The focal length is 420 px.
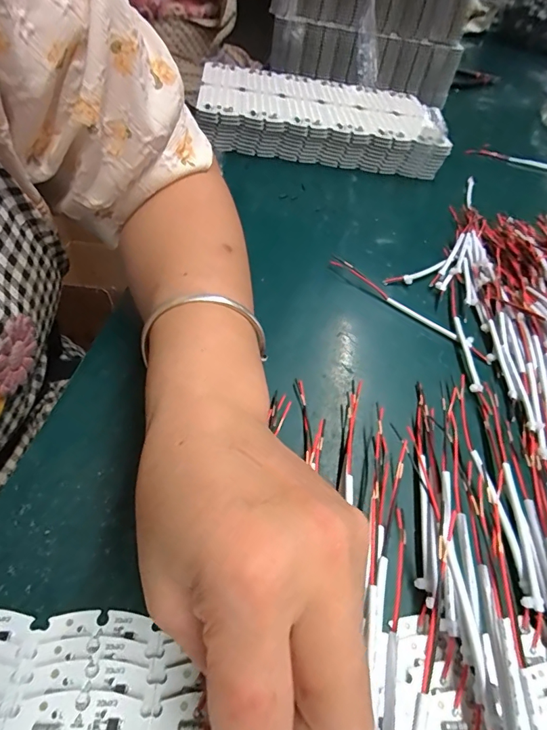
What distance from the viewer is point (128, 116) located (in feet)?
0.737

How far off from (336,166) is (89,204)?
1.131 feet

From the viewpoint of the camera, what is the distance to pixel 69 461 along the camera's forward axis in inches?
8.95

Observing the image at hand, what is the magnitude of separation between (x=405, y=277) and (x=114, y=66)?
261 millimetres

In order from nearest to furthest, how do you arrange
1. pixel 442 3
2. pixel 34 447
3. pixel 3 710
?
pixel 3 710 → pixel 34 447 → pixel 442 3

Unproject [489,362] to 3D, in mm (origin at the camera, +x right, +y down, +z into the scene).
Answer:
(164, -2, 318)

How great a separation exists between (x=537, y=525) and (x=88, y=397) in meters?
0.262

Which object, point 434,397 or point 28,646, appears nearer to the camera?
point 28,646

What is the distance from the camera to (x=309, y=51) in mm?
656

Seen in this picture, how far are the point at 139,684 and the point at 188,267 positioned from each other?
0.185 meters

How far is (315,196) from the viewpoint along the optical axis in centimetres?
45.6

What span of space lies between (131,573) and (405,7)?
0.800m

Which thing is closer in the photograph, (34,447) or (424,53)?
(34,447)

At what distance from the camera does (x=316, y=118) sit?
0.486 m

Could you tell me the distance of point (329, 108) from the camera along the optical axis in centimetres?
51.9

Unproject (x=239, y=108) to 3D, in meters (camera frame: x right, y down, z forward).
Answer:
(-0.038, -0.289, 0.472)

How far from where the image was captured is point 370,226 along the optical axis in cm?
43.2

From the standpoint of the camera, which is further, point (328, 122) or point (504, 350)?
point (328, 122)

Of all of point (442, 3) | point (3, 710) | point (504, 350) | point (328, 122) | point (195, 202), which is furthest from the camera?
point (442, 3)

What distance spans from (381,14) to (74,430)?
735mm

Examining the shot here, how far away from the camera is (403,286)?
1.208 ft

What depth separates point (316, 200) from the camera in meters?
0.447

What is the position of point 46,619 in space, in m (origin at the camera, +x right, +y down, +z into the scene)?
(-0.097, 0.109, 0.179)
